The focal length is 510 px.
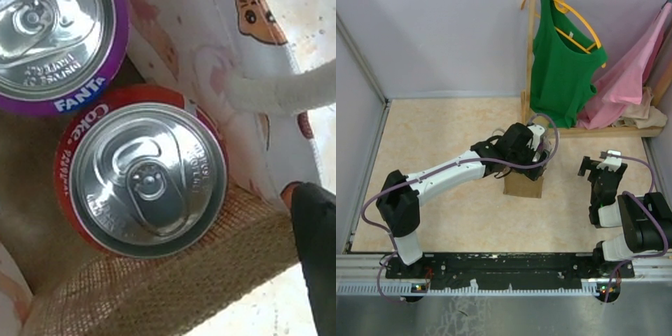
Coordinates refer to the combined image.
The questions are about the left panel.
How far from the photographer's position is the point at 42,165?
27.8cm

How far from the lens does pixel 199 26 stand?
0.18m

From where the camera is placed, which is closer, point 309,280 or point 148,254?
point 309,280

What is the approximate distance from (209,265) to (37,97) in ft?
0.25

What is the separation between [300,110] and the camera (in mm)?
137

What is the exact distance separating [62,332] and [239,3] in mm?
122

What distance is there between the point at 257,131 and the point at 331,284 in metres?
0.06

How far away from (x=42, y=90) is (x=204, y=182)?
2.47 inches

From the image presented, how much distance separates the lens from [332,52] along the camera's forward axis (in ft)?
0.97

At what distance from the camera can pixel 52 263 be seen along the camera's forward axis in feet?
0.94

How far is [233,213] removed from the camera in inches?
7.20

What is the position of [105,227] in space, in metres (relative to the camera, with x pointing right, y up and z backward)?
(-0.021, -0.020, -0.174)

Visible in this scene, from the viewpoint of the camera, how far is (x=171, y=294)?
0.519ft

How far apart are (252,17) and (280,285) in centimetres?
20.7

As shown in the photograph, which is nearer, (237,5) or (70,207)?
(237,5)

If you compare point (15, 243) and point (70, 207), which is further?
point (15, 243)

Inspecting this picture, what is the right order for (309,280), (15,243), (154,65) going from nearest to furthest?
(309,280) → (154,65) → (15,243)

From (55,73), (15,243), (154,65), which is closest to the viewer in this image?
(55,73)

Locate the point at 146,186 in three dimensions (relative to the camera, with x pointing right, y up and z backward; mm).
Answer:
(-7, -6, -173)

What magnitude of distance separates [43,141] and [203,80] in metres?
0.12

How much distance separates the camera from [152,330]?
0.483ft

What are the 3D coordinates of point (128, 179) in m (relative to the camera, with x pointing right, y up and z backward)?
(-0.013, -0.004, -0.173)

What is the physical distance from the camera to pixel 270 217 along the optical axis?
0.17 m
